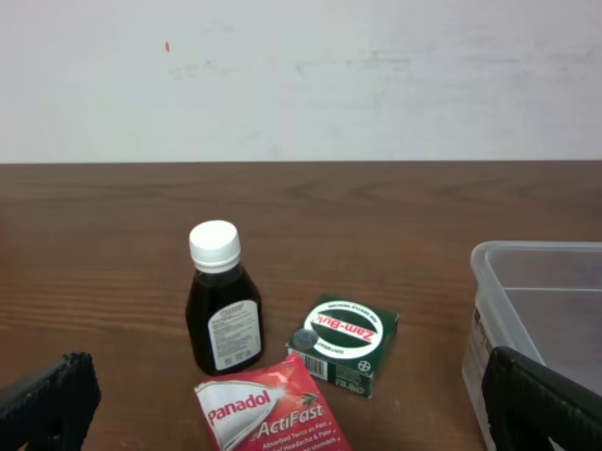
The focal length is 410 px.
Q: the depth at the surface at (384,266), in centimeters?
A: 39.8 cm
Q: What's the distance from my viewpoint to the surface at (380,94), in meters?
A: 0.559 m
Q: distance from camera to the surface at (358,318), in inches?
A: 11.8 in
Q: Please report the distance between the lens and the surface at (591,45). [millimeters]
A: 522 mm
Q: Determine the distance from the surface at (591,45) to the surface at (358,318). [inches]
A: 19.2 in
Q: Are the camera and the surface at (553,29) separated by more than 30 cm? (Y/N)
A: Y
